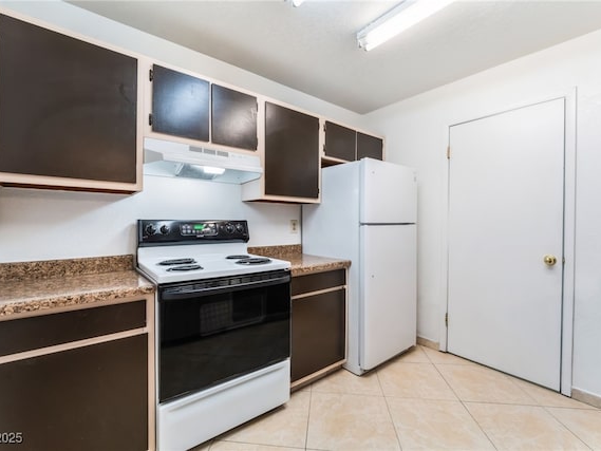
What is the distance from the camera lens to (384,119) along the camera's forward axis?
3139 millimetres

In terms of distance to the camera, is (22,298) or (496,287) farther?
(496,287)

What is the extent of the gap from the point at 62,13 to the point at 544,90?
326 centimetres

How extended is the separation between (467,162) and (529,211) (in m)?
0.63

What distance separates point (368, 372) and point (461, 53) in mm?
2598

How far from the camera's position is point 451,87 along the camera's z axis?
8.49 ft

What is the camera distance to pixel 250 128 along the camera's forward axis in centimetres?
203

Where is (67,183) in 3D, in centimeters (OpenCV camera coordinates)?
(-118, -21, 141)

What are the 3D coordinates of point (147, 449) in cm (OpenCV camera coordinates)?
(-75, 110, 138)

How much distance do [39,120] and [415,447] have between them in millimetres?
2527

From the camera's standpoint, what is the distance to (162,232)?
186cm

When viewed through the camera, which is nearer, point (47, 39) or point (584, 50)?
point (47, 39)

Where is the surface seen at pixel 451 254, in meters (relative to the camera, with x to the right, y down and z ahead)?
(1.40, 0.26, 2.59)

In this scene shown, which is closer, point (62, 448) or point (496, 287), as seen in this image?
point (62, 448)

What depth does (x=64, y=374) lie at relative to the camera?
3.85ft

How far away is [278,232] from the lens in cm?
260

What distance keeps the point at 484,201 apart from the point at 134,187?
8.59ft

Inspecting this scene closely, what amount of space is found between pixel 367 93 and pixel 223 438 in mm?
3001

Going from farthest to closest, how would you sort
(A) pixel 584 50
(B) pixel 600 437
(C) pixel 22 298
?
(A) pixel 584 50
(B) pixel 600 437
(C) pixel 22 298

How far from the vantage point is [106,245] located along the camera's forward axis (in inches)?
69.0

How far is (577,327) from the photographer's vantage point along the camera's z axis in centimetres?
193

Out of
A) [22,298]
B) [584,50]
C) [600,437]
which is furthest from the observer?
[584,50]

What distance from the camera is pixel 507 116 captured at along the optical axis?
2.25 meters
